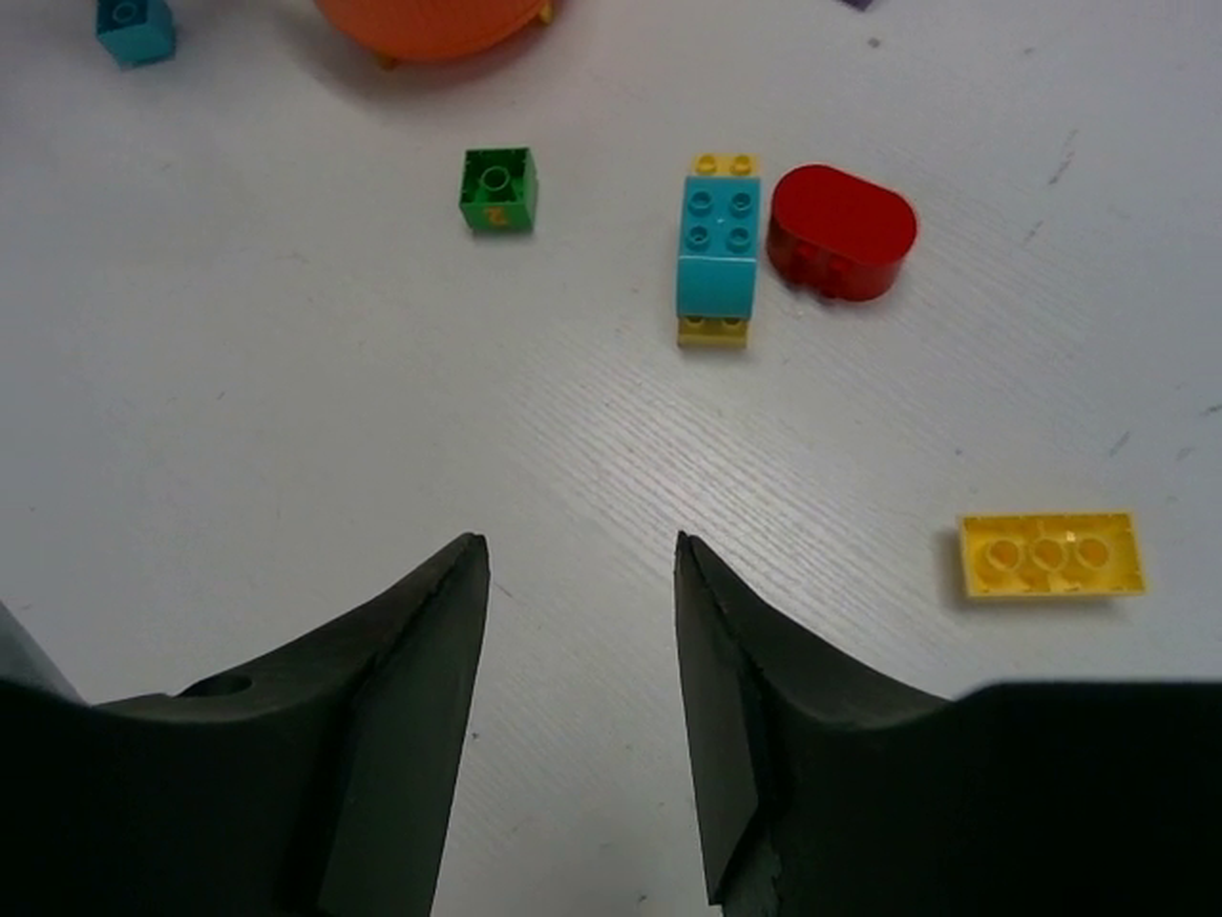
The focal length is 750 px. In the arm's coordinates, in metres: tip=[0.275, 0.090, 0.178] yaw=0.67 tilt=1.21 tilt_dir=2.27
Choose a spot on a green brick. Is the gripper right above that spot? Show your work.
Green brick: at (499, 199)
Going straight down, the gripper lands at: (632, 637)
Offset right in the picture ≈ -0.062 m
Offset up in the picture ≈ 0.202 m
Picture right, in the arm's axes = (cos(yaw), sin(yaw)) = (cos(0.67), sin(0.67)) = (0.784, 0.621)
Picture up, in the arm's axes = (-sin(yaw), cos(yaw)) = (-0.621, 0.784)
Move = offset right * picture right + offset up * picture up = -0.062 * (0.784, 0.621) + 0.202 * (-0.621, 0.784) = (-0.174, 0.120) m
New position = tip + move = (0.275, 0.090) + (-0.174, 0.120) = (0.101, 0.210) m
Length of the move = sqrt((-0.174)^2 + 0.120^2) = 0.211 m
Lined up (within 0.02 m)? 0.211 >= 0.02, so no
